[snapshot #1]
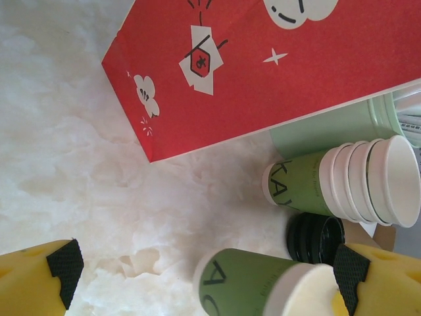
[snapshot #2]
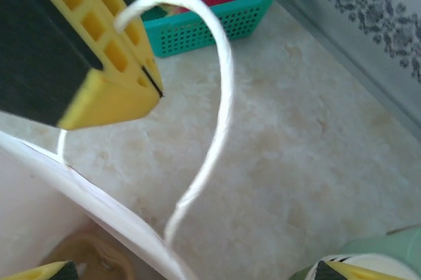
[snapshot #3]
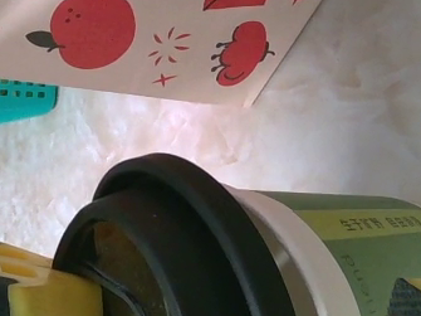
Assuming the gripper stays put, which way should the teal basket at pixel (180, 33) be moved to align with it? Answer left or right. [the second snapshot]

right

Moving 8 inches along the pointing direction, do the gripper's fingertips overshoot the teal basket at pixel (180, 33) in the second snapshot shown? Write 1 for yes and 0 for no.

0

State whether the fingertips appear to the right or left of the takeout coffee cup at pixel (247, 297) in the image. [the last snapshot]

left

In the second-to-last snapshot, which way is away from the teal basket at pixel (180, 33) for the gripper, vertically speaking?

down

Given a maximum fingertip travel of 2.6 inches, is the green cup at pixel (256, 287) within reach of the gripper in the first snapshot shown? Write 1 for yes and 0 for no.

0

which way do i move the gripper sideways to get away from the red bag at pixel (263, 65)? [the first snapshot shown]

left

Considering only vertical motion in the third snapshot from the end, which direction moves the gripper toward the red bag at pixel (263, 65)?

up

